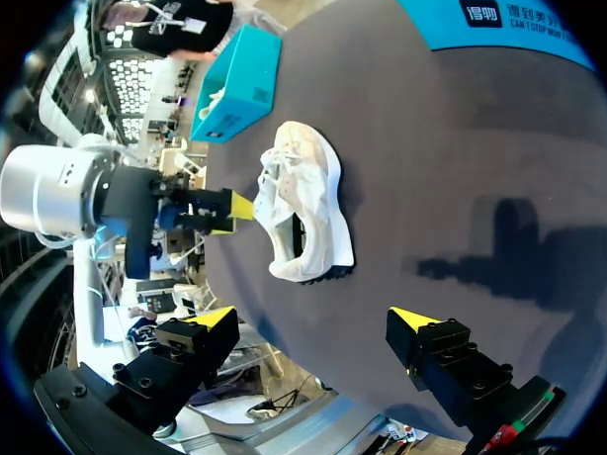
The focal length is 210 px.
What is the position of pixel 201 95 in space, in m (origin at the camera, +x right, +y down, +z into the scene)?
(-0.416, -0.532, 0.639)

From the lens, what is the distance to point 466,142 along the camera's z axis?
0.183 meters

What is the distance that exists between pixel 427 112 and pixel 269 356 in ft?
8.458

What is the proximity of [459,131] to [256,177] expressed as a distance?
47.6cm

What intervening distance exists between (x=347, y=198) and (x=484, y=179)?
0.211m

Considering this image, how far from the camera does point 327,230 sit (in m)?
0.282

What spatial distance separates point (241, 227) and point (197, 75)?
7792 mm

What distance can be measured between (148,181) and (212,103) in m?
0.523

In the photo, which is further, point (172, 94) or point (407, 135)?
point (172, 94)

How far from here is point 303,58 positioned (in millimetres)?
389

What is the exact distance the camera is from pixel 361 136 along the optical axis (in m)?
0.299

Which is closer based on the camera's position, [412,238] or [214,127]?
[412,238]

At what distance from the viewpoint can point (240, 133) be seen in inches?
24.52

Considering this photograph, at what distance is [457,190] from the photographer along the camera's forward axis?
20.0cm

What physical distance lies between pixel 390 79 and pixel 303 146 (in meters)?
0.185

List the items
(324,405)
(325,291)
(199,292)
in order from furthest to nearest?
1. (199,292)
2. (324,405)
3. (325,291)

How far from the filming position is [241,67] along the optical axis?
40.0 centimetres

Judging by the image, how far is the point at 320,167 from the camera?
0.999 feet

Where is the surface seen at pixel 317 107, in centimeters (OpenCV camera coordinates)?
(2.6, -24.0, 36.6)

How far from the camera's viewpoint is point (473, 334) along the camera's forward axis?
0.173 meters

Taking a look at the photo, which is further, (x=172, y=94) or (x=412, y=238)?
(x=172, y=94)

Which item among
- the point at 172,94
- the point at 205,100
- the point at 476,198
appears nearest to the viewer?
the point at 476,198

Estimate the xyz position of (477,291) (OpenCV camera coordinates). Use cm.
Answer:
(21.1, 7.6, 17.7)
